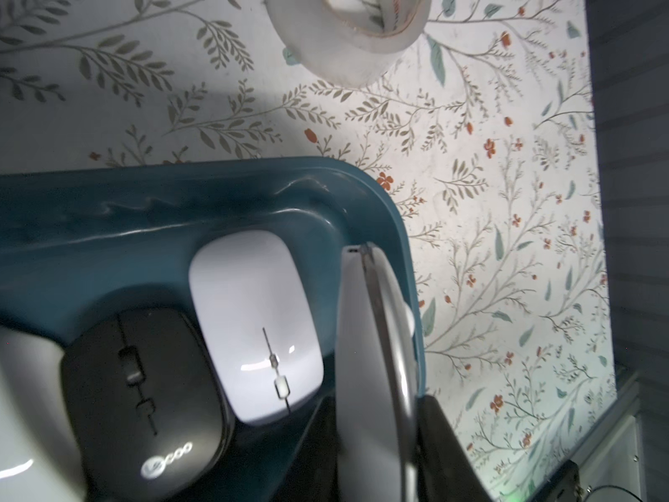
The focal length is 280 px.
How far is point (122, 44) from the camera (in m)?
0.145
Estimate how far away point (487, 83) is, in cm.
27.3
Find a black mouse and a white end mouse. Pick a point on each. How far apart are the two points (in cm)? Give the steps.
Black mouse: at (150, 415), depth ≈ 13.3 cm
White end mouse: at (248, 293), depth ≈ 15.6 cm
Offset in the image plane ≈ 6.2 cm
Depth offset = 15.6 - 13.3 = 2.3 cm
Total distance = √(offset in the image plane² + depth offset²) = √(6.2² + 2.3²) = 6.6 cm
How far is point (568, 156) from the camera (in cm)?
34.5
